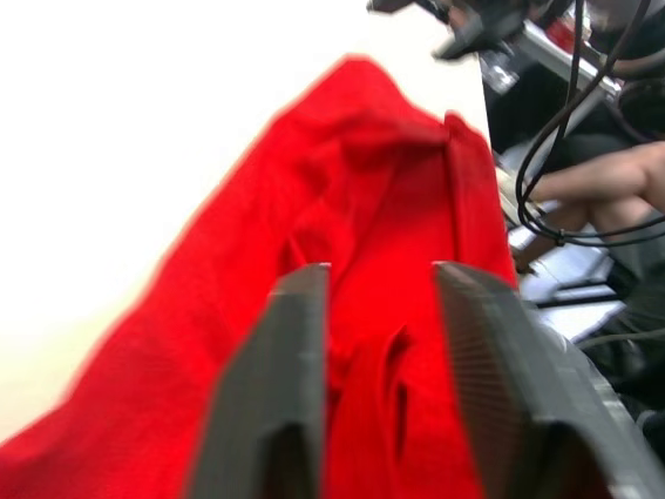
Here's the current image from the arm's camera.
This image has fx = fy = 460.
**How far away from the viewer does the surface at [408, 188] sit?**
roughly 321 millimetres

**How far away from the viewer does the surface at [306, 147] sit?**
roughly 285 millimetres

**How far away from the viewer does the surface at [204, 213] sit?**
roughly 218 millimetres

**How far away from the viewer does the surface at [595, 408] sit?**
roughly 60 millimetres

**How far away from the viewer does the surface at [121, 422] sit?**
roughly 146 millimetres

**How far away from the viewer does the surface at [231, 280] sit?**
roughly 197 millimetres

